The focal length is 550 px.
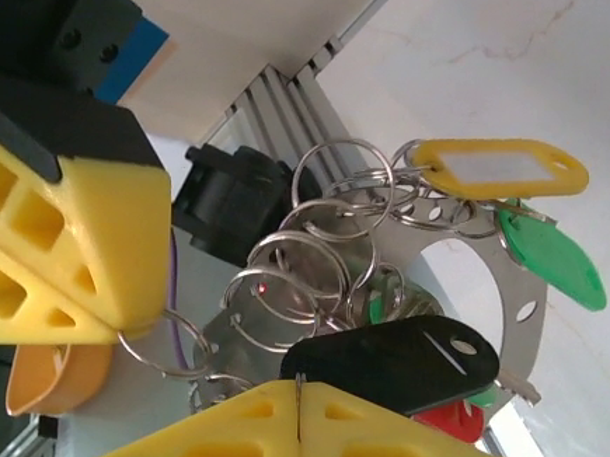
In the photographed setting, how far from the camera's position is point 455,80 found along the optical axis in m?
0.475

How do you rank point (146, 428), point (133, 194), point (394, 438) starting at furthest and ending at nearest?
point (146, 428) → point (133, 194) → point (394, 438)

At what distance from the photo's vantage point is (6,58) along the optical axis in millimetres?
143

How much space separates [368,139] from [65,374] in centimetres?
44.0

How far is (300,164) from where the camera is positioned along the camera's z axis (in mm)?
549

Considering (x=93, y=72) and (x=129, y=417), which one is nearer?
(x=93, y=72)

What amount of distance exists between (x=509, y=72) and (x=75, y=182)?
407 mm

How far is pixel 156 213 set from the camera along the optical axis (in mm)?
128

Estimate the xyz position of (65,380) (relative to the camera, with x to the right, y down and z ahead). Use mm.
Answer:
(-281, 178, 643)

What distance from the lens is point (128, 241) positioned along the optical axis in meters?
0.118

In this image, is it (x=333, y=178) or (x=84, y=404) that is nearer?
(x=333, y=178)

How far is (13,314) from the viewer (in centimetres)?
11.9

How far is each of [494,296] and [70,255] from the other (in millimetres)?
315

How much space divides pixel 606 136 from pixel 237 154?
0.258 meters

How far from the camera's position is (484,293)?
37.7cm

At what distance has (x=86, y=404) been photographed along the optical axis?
0.698 meters

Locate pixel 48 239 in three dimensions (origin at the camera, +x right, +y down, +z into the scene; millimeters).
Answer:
(-55, 2, 117)
